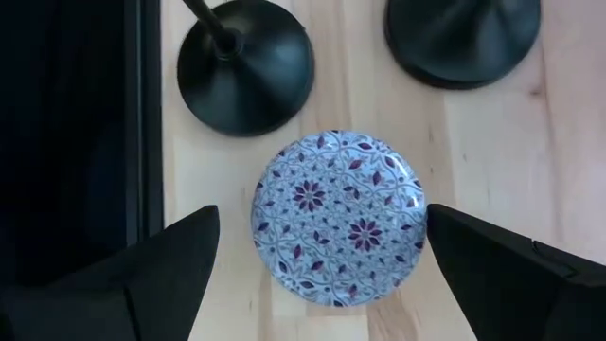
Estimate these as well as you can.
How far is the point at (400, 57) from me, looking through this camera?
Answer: Depth: 5.7 inches.
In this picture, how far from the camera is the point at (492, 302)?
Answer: Approximately 3.0 inches.
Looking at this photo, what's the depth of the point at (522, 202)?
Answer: That's 5.4 inches.
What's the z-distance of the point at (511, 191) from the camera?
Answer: I'd say 5.4 inches.
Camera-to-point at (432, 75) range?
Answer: Approximately 5.5 inches.
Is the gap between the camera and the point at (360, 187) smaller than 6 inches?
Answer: yes
